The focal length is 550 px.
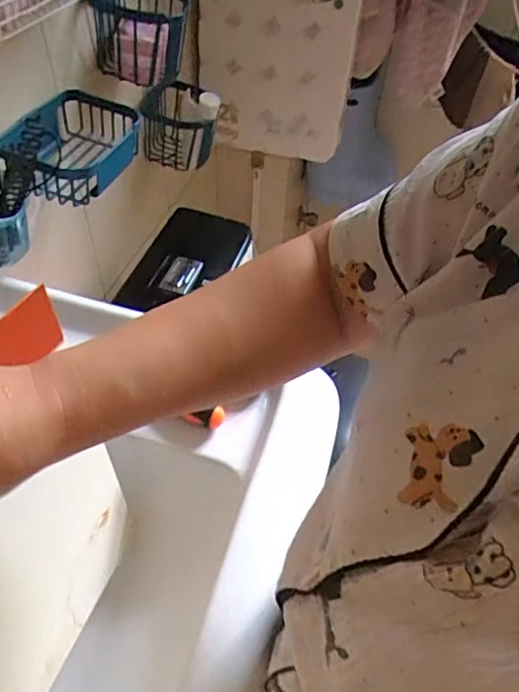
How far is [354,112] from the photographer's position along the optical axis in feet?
4.406

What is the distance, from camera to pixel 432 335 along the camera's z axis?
0.281 meters

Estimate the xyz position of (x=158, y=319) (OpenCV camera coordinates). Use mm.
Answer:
(-59, -15, 319)

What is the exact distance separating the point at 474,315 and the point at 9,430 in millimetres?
228

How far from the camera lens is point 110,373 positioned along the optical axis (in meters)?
0.287

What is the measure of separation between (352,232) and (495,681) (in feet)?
0.777

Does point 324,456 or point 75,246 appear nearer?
point 324,456

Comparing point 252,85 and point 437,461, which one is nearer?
point 437,461

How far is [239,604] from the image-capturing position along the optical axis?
0.428 m

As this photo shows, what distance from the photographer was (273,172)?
1423mm

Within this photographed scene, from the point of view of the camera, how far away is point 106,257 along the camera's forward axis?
1.232 m

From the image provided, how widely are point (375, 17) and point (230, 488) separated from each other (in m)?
0.940

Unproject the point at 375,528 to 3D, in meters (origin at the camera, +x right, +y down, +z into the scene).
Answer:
(0.049, 0.078, 0.236)

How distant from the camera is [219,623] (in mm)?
420

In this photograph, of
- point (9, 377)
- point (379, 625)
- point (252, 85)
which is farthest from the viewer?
point (252, 85)

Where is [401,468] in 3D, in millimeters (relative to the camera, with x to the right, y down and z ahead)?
(62, 54, 244)

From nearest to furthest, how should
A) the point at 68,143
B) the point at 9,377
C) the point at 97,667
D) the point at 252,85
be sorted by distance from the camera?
the point at 9,377 → the point at 97,667 → the point at 68,143 → the point at 252,85

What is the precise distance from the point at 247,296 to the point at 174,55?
0.628 meters

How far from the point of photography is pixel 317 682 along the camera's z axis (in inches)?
9.78

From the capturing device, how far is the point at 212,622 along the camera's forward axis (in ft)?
1.381

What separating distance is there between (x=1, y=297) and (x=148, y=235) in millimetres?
653

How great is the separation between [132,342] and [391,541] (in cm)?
16.7
